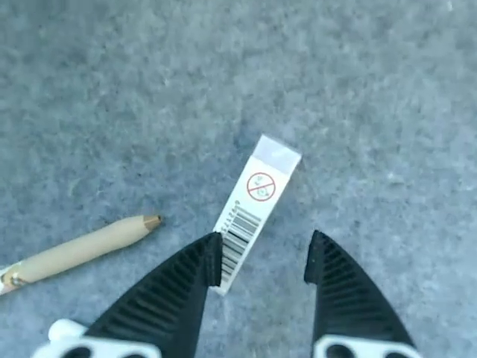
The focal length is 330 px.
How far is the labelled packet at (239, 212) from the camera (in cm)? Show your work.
Actual span: about 1.5 cm
Edges: (225, 205), (263, 226)
Span in pixels = sqrt((263 - 225)^2 + (226 - 205)^2) = 43 px
Depth = focal length * actual span / span in pixels = 330 * 1.5 / 43 = 11.5 cm
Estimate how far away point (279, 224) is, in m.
0.132
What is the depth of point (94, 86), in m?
0.137
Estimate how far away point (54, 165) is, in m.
0.146
